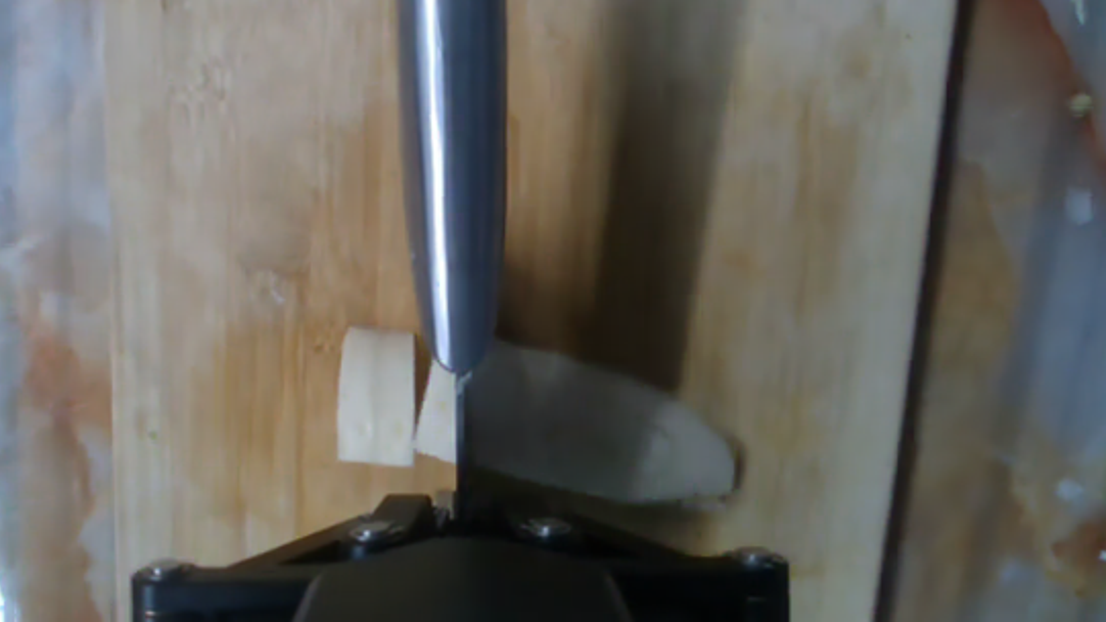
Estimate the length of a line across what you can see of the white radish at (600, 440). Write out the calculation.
Physical size ~ 3.6 cm
Edges: (586, 495), (618, 374)
Size in pixels = sqrt((618 - 586)**2 + (495 - 374)**2) = 125 px
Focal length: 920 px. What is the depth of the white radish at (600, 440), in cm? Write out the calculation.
Distance = focal length * physical size / size in pixels = 920 * 3.6 / 125 = 26.5 cm
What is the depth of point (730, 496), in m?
0.279
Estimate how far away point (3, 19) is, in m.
0.272
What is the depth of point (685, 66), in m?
0.257
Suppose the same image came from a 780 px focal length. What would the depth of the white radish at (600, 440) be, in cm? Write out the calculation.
Distance = focal length * physical size / size in pixels = 780 * 3.6 / 125 = 22.5 cm
